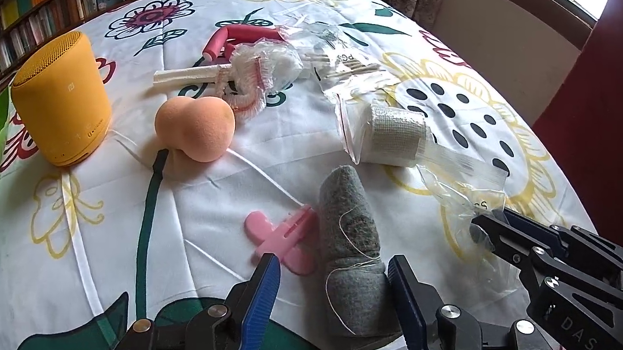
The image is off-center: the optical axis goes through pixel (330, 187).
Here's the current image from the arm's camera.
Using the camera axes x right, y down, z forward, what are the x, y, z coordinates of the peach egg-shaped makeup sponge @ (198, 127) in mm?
[-71, -34, 126]
